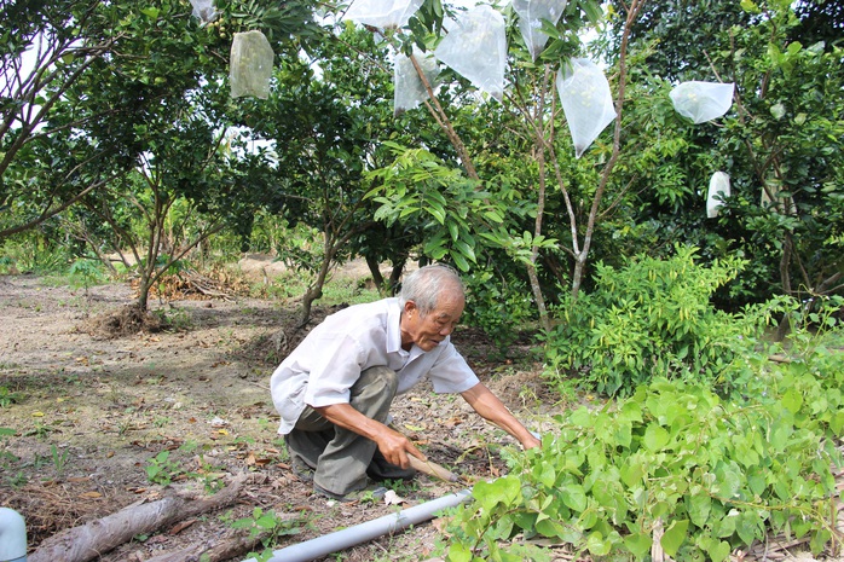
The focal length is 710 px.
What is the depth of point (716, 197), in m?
5.668
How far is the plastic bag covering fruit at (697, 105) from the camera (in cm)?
413.3
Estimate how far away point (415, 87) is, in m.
4.086
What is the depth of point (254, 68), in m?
3.789
